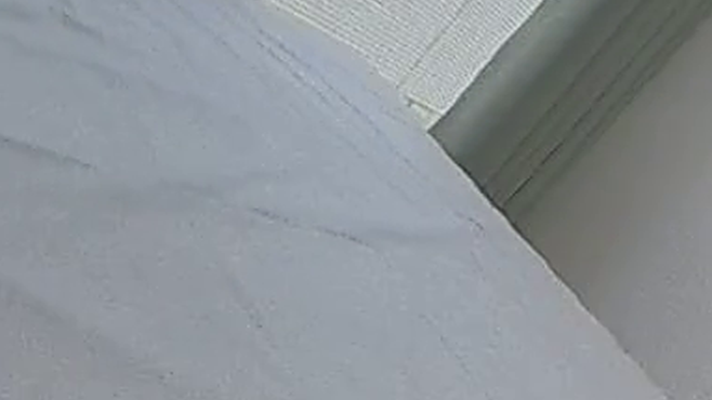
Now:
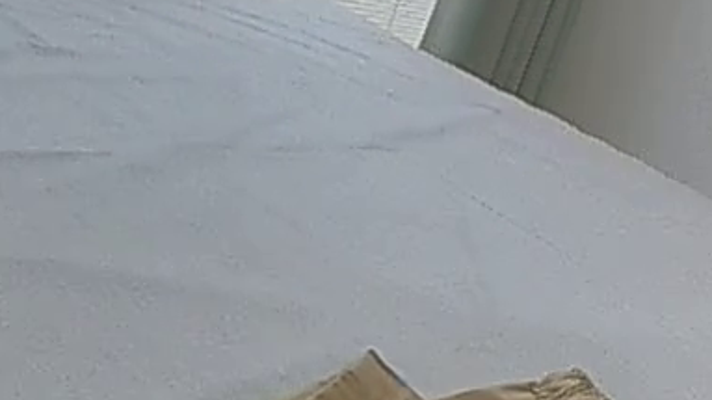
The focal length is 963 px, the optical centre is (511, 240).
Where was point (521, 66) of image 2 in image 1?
[519, 176]
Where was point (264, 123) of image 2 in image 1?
[259, 175]
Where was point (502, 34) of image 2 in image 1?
[513, 141]
